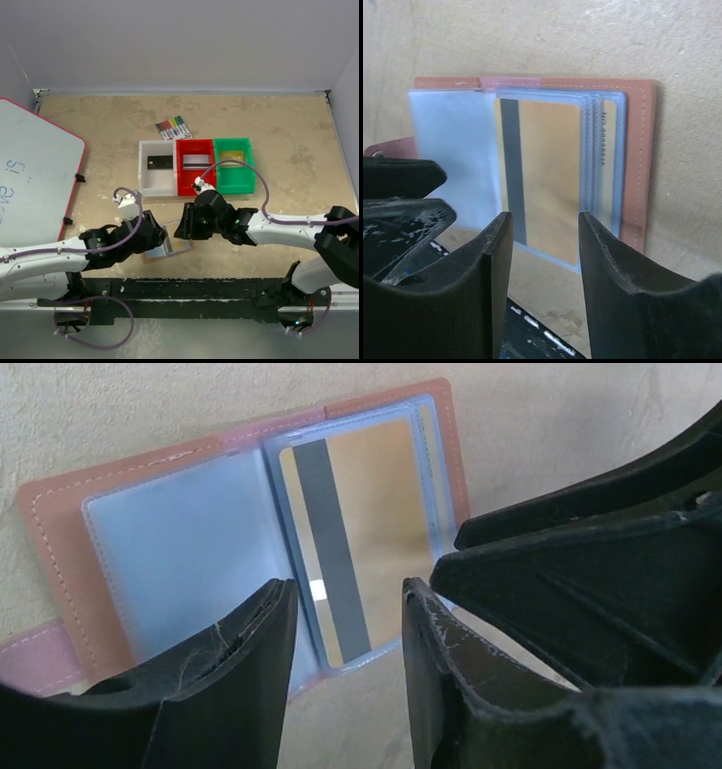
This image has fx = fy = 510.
does the gripper's pointing line pass within 5 cm of the gold credit card at 376,516 Yep.
How far in front of the tool tip does the gold credit card at 376,516 sit along the gripper's axis, ignoring sideways offset? Measure in cm. About 5.1 cm.
